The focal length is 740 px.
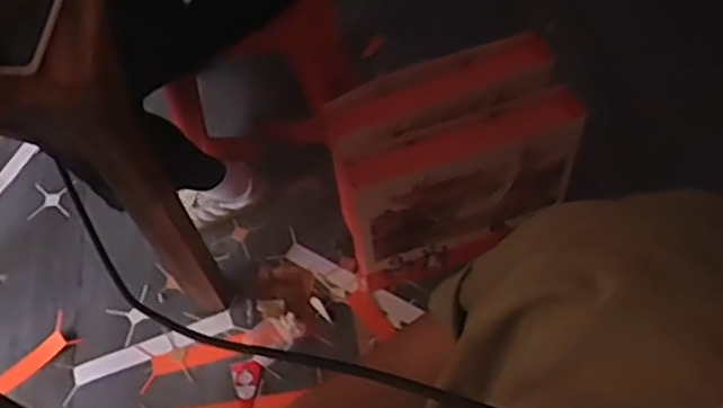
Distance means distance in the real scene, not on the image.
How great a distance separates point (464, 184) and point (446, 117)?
0.125m

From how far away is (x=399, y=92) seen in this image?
1312 mm

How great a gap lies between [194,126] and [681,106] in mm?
923

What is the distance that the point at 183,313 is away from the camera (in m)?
1.457

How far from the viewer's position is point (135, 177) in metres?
0.982

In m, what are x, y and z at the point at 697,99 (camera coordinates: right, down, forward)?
(0.650, -0.201, 1.428)

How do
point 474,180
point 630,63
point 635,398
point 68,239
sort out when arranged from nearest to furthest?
point 635,398 → point 474,180 → point 630,63 → point 68,239

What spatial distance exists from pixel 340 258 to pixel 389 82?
40.6 cm

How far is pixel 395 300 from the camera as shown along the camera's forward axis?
146.8 centimetres

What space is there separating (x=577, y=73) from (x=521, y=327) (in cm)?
110.6

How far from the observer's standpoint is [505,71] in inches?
52.07

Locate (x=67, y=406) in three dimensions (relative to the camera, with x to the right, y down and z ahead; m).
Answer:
(-0.548, 0.376, 1.375)

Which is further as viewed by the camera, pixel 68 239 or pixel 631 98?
pixel 68 239

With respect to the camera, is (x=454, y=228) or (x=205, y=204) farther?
(x=205, y=204)

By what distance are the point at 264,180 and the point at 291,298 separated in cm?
31.0

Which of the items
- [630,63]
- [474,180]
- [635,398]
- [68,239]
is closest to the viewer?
[635,398]

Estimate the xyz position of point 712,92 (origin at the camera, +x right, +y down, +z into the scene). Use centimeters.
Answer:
(67.4, -21.3, 142.0)

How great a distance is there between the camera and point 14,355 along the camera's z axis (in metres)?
1.433

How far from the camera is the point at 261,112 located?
1534mm

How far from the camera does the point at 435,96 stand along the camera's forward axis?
130.5cm

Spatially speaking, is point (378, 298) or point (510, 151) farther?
point (378, 298)

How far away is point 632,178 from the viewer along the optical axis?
1520 millimetres

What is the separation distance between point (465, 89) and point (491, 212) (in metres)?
0.232
